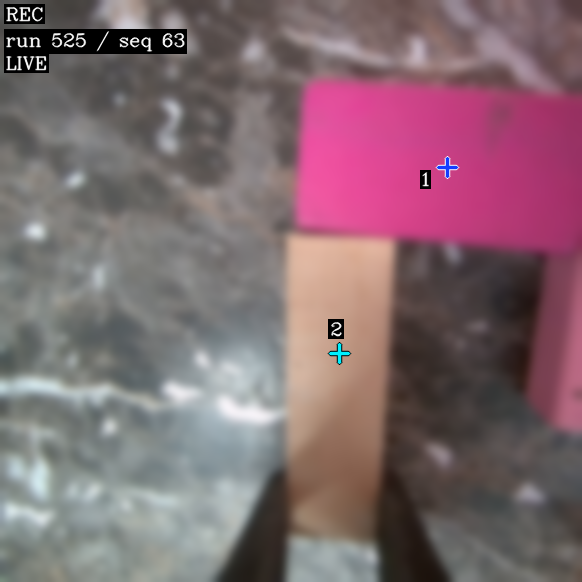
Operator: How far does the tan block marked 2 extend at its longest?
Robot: I'd say 7.3 cm.
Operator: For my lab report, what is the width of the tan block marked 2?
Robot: Looks like 2.4 cm.
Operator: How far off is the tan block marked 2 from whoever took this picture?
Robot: 7.7 cm.
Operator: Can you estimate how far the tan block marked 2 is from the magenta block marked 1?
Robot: It's about 4.5 cm.
